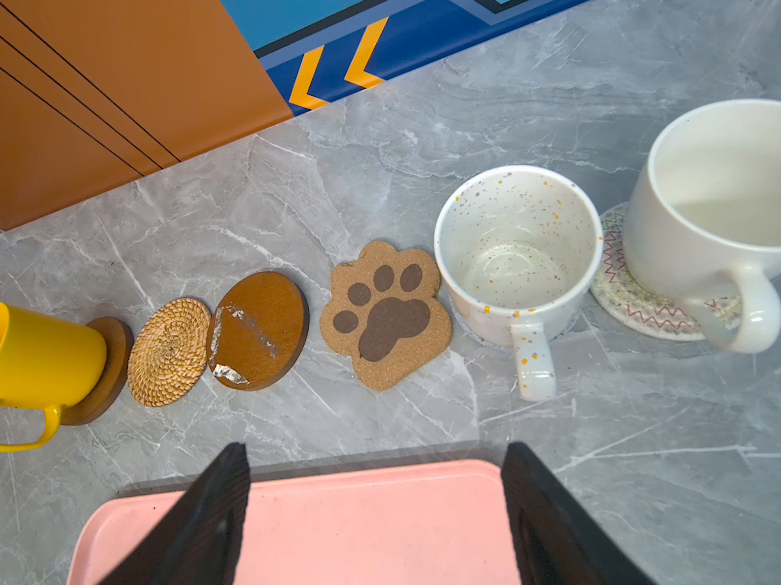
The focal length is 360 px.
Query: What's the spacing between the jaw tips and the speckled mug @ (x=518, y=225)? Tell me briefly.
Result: It measures 8.5 in.
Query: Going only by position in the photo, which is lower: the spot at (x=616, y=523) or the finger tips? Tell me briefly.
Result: The spot at (x=616, y=523) is lower in the photo.
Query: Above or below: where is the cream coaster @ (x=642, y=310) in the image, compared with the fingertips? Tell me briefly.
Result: The cream coaster @ (x=642, y=310) appears above the fingertips in the image.
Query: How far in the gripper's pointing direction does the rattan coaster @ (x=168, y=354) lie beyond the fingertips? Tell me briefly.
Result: 9.2 in along the approach axis.
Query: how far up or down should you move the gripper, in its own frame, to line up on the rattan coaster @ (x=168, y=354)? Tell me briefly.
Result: It's 6.6 in down in the gripper's frame.
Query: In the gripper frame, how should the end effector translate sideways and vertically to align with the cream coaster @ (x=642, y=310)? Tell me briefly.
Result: Go 7.3 in to the right and 2.2 in down.
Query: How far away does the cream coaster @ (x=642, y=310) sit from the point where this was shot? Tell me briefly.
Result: Roughly 9.9 in from the viewpoint.
